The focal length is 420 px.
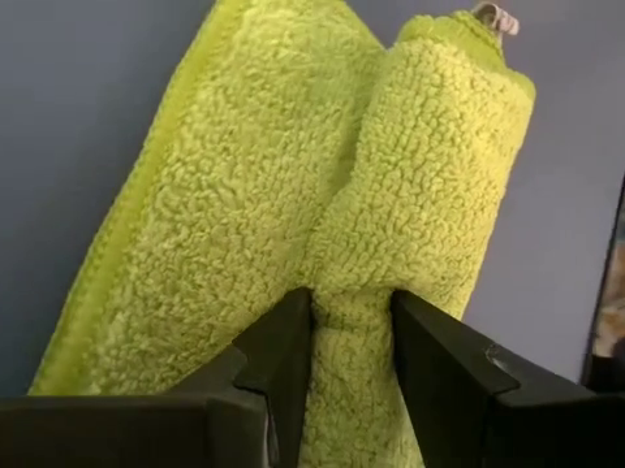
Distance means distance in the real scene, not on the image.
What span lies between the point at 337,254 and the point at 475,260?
37 mm

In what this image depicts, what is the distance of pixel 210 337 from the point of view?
0.09 meters

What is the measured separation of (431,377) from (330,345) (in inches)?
1.04

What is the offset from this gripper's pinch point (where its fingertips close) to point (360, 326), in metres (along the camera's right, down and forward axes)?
(0.002, 0.001, -0.013)

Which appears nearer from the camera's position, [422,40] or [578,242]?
[422,40]

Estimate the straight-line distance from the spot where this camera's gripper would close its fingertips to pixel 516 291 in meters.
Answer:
0.11

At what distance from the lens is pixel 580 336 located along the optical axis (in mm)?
231

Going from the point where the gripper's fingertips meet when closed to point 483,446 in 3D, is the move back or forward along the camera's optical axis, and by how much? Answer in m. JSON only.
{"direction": "back", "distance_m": 0.050}

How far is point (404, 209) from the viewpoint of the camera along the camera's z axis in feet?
0.32

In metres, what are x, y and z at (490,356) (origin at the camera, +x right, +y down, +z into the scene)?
(0.029, 0.020, 0.069)

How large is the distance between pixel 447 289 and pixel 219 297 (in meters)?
0.06

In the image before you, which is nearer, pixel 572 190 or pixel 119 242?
pixel 119 242

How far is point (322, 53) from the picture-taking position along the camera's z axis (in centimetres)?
10.6

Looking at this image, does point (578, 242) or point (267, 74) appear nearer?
point (267, 74)

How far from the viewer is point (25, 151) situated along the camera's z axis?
0.09 meters

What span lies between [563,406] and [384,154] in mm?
67

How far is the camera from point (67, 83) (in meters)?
0.09

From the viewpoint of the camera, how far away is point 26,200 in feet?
0.28

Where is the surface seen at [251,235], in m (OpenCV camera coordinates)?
(-0.014, 0.000, 0.096)

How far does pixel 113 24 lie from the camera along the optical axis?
0.10 metres

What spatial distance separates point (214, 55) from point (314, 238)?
0.05 metres

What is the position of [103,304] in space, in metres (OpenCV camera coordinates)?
(-0.042, 0.014, 0.083)

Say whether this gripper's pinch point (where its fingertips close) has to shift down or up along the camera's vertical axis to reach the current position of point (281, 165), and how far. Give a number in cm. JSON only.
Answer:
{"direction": "up", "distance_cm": 3.6}

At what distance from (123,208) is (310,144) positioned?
0.149 feet

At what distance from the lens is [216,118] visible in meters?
0.09
